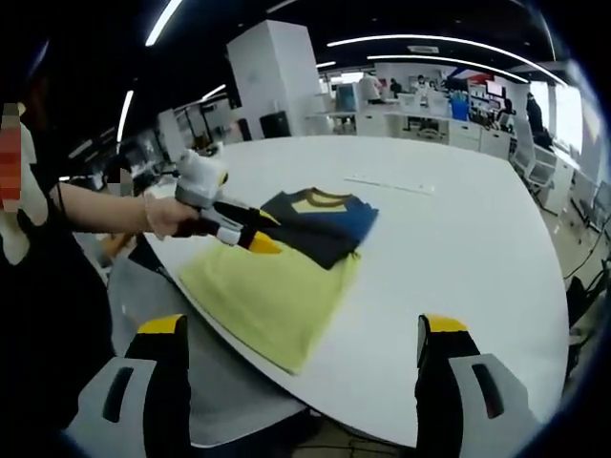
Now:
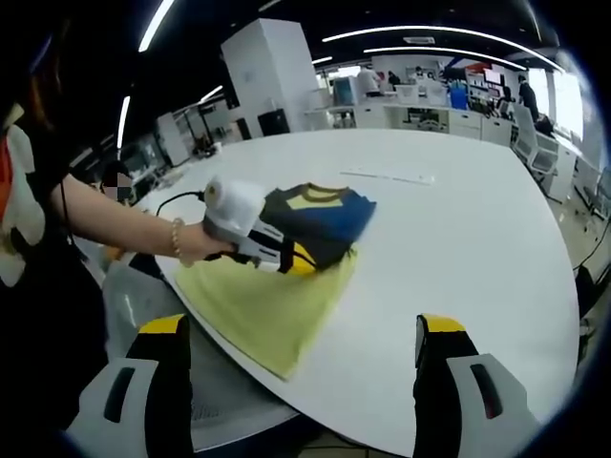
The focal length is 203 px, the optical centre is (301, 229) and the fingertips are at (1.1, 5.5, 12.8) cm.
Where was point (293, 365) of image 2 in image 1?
[301, 360]
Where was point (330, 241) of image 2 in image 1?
[335, 245]
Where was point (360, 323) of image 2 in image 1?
[363, 323]
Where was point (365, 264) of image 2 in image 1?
[368, 268]
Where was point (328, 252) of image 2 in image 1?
[333, 255]
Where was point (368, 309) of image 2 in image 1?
[370, 310]
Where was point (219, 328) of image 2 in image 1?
[225, 324]
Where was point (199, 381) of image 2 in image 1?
[201, 377]
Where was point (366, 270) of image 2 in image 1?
[369, 274]
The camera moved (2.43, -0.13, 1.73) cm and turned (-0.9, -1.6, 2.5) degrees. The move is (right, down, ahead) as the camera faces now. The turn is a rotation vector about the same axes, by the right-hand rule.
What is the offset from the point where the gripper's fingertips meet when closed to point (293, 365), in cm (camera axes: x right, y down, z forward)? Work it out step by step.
Match in image 1: (301, 360)
Lens distortion: too large to triangulate
Estimated depth: about 22.4 cm
Right of the camera: about -1.1 cm
Down from the camera: about 17.9 cm
From the fingertips = (right, down, depth) - fingertips = (-1.1, 17.9, 22.4) - (1.1, 5.5, 12.8) = (-2.2, 12.4, 9.6) cm
Between the fingers? no
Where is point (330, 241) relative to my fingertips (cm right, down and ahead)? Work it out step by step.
Match in image 1: (335, 245)
Lens distortion: small
Without the rotation = (335, 245) rotated by (0.9, 1.6, -2.5) degrees = (341, 240)
Disparity in x = 341 - 330 = 11 px
Pixels from centre = 341 - 301 = 40 px
Depth = (focal length * move right - pixels from centre * move ahead) / disparity = (203 * 2.43 - 40 * 1.73) / 11 = (493.29 - 69.2) / 11 = 424.09 / 11 = 38.6 cm
Right of the camera = (x - centre x) * depth / focal length = (330 - 301) * 38.6 / 203 = 5.5 cm
Down from the camera = (y - centre y) * depth / focal length = (241 - 229) * 38.6 / 203 = 2.3 cm
From the fingertips = (right, down, depth) - fingertips = (5.5, 2.3, 38.6) - (1.1, 5.5, 12.8) = (4.4, -3.2, 25.8) cm
Between the fingers? no
